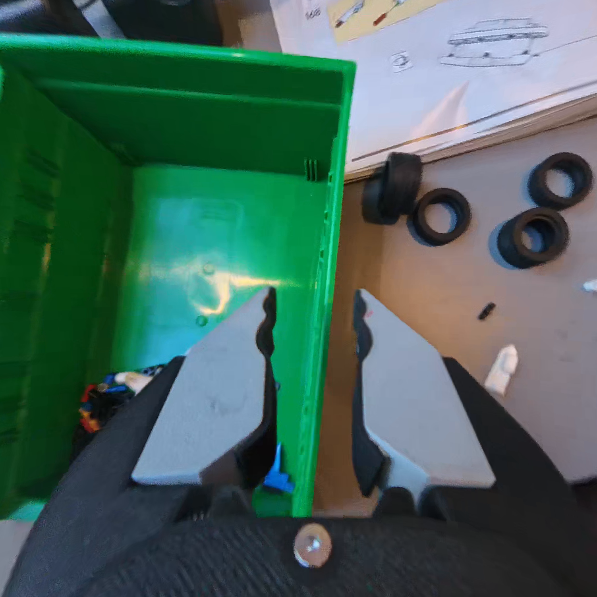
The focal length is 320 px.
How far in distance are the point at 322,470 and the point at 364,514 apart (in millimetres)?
48

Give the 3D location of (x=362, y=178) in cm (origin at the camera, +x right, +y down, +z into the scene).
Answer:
(5.4, -9.8, 27.0)

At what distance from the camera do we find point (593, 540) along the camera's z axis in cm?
4.8

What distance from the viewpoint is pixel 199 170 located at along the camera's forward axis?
0.29 meters

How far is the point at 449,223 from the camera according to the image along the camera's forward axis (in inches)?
10.38

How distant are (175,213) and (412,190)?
19.3 centimetres

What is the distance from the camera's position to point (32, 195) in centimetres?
22.3

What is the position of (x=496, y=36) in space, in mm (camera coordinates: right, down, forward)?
(149, -194, 245)

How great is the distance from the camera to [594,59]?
229 mm

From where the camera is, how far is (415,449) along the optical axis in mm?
65

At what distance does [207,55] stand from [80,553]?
212mm

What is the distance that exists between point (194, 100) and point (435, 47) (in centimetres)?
19.0

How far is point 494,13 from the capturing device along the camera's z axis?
0.810ft

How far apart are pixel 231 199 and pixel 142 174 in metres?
0.08

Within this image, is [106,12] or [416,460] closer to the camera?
[416,460]

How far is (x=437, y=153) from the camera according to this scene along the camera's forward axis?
260 millimetres

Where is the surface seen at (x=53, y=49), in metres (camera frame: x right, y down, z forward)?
(-0.130, -0.132, 0.190)

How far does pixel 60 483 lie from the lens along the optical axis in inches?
2.46

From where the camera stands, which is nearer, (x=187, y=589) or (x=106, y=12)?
(x=187, y=589)

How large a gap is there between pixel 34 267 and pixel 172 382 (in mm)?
203
